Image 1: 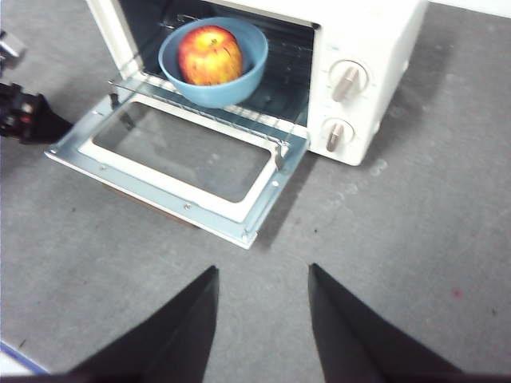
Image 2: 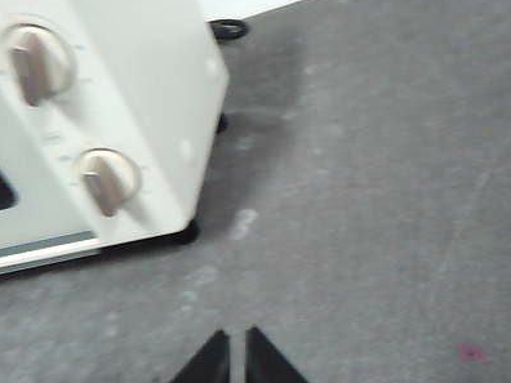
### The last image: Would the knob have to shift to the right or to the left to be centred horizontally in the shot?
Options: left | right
right

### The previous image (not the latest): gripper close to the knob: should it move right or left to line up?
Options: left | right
right

